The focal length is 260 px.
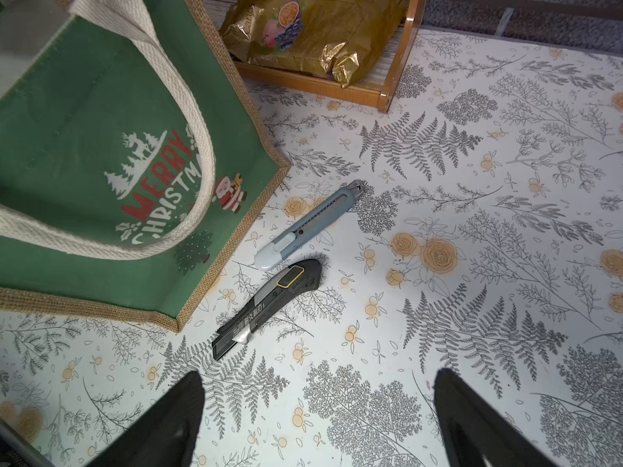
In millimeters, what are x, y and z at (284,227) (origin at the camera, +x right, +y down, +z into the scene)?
(-35, -7, 354)

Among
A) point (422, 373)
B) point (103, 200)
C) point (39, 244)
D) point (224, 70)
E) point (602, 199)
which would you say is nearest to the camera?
point (39, 244)

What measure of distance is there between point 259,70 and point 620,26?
51.3 centimetres

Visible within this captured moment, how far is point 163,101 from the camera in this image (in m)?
0.20

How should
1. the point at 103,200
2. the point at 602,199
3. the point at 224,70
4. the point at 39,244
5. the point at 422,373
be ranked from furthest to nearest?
the point at 602,199, the point at 422,373, the point at 224,70, the point at 103,200, the point at 39,244

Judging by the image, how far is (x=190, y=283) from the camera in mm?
319

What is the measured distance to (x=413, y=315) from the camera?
0.29 metres

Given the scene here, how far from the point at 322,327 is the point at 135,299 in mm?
199

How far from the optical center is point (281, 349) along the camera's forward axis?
0.998 feet

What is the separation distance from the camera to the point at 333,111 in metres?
0.40

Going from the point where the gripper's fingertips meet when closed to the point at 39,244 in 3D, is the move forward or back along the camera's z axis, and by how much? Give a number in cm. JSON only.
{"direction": "forward", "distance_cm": 6.6}

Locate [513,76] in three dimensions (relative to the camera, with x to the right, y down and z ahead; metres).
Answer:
(0.289, -0.210, 0.370)

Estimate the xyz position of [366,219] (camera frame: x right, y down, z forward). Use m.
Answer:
(0.072, -0.017, 0.338)

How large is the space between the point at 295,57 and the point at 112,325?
1.404 ft

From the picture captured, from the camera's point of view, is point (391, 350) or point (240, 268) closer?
point (391, 350)

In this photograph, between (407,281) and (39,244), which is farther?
(407,281)

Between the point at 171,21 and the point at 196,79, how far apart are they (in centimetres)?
3.9

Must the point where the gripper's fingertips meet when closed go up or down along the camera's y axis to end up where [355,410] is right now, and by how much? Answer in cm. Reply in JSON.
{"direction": "down", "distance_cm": 12.2}

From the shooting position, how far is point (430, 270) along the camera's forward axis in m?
0.30

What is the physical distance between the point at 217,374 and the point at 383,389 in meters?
0.19

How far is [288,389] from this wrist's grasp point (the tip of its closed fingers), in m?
0.23

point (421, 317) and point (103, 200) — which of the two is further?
point (421, 317)

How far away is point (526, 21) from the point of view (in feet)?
1.27

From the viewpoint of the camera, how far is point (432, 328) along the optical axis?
0.932 ft

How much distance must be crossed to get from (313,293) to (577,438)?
0.28 metres

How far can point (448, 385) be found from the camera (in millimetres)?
83

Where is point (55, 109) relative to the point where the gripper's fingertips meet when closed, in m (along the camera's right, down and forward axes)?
(-0.148, -0.117, 0.057)
